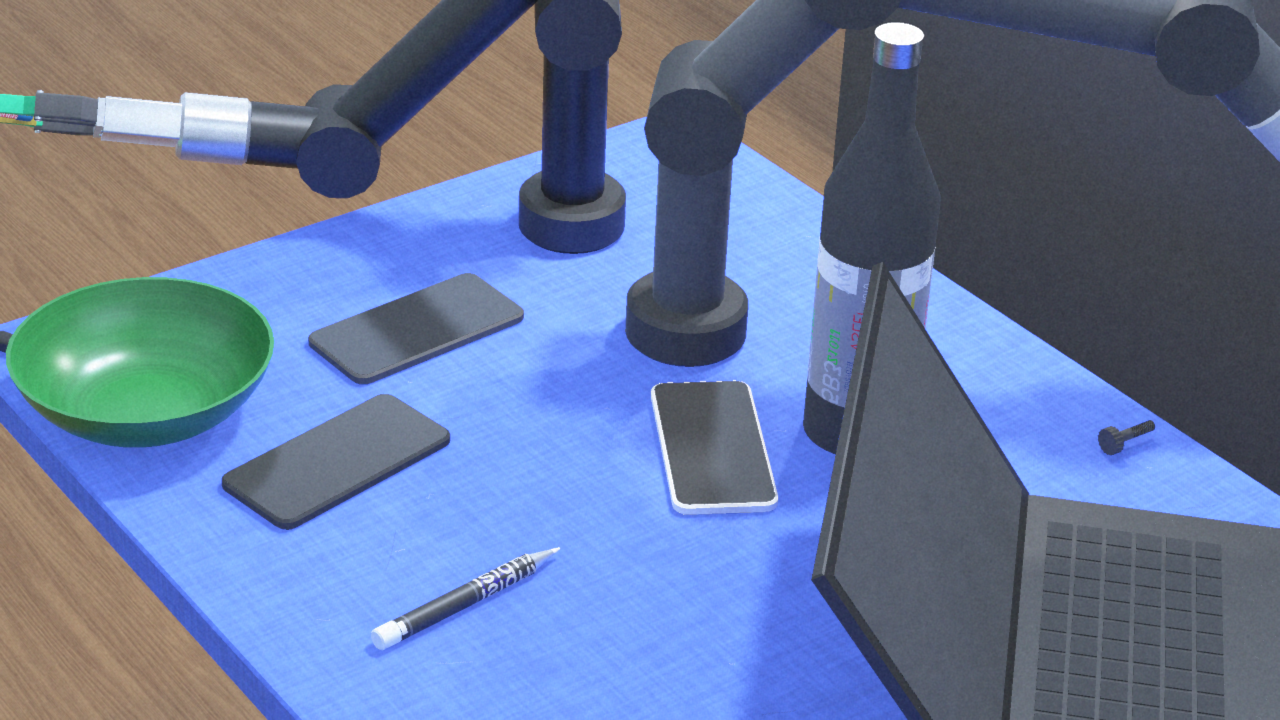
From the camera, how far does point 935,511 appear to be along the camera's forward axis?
151.9cm

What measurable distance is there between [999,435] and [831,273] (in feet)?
0.619

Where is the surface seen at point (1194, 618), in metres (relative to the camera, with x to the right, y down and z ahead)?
(0.344, 0.160, 1.581)

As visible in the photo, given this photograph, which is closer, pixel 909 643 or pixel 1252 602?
pixel 909 643

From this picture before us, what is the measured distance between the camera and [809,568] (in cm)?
162.7

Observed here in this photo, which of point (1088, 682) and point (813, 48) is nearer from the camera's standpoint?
point (1088, 682)

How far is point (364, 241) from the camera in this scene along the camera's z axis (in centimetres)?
193.9

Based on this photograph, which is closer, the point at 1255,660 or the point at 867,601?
the point at 867,601

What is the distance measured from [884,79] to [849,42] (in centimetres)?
65.0

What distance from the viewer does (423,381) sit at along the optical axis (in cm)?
178.6

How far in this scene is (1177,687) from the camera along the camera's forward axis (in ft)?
5.002

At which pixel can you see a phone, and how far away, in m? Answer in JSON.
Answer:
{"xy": [335, 461], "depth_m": 1.689}

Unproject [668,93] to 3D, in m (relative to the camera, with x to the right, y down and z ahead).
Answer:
(0.019, -0.178, 1.699)

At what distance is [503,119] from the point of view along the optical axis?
352.0cm

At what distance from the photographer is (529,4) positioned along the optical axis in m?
1.849

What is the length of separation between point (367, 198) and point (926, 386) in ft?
6.016

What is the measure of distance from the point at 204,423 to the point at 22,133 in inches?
74.00

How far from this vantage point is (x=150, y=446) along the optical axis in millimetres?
1685

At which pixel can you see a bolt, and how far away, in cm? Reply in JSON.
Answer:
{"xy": [1117, 438], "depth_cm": 173.2}
